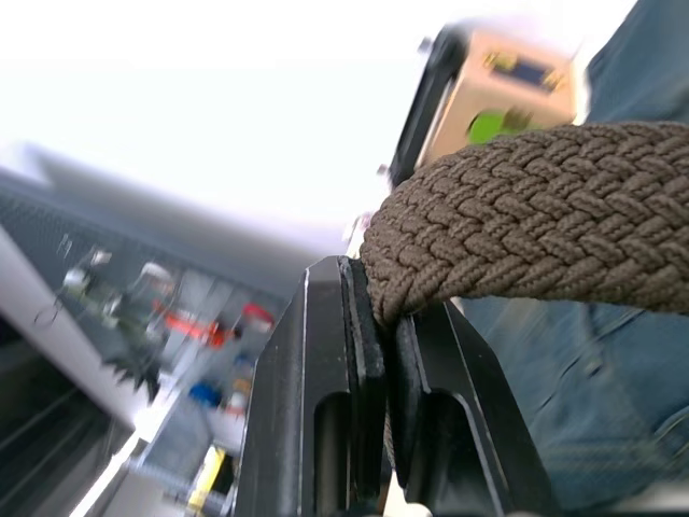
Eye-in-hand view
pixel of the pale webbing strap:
Not in frame
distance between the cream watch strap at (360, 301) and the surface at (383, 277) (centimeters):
No cream watch strap in view
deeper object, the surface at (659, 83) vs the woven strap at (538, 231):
surface at (659, 83)
